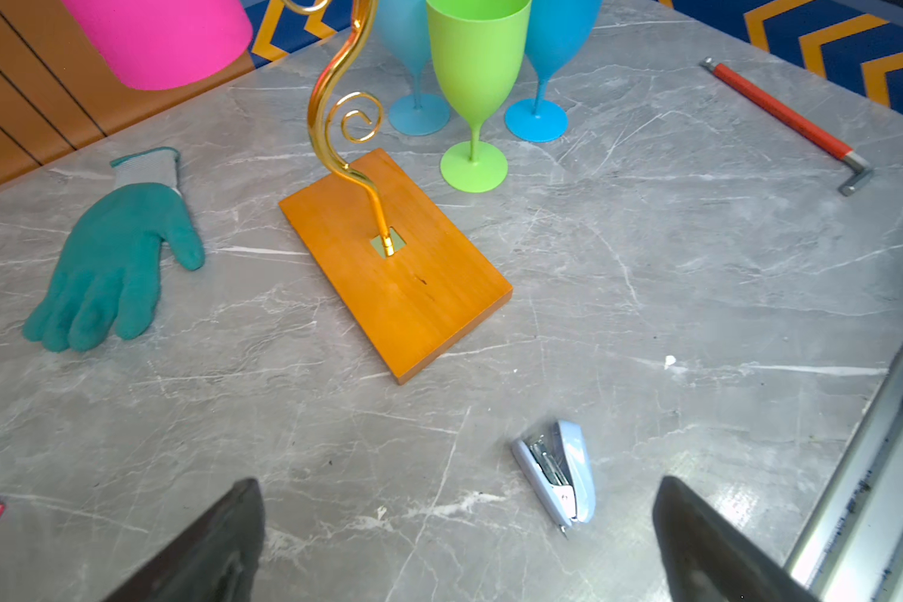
Q1. If the blue stapler at pixel (551, 453) stays put and the green glove at pixel (106, 274) is nudged sideways toward it, is the green glove at pixel (106, 274) nudged left or right?
A1. right

Q2. A cursor meant for the blue stapler at pixel (551, 453) was placed on the green glove at pixel (106, 274) by mistake. Which direction, as seen in this photo, corrects it: left or right?
A2. right

